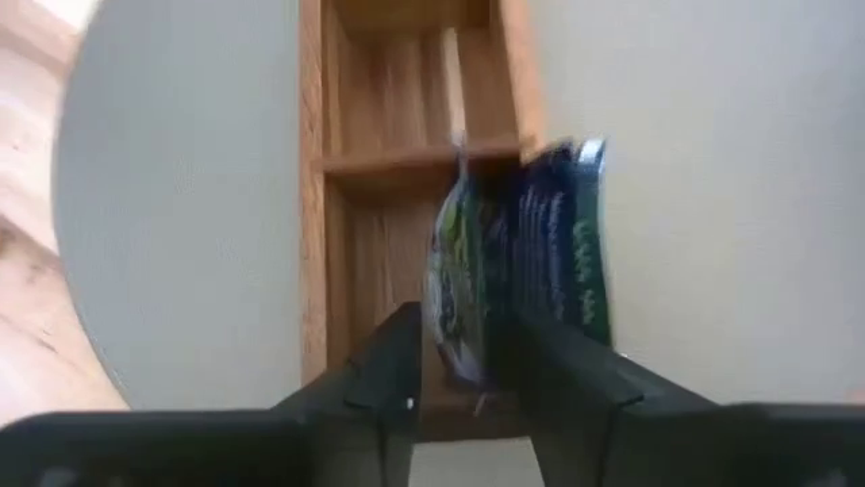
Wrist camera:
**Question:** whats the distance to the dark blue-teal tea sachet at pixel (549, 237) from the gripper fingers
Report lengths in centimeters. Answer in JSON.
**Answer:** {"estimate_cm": 3}

